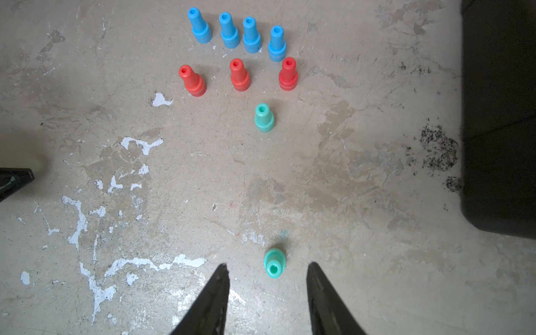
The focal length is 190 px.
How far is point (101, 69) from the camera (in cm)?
29.4
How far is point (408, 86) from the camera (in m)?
0.261
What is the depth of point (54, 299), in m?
0.234
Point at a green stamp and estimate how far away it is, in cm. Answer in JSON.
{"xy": [274, 263], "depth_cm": 19.5}
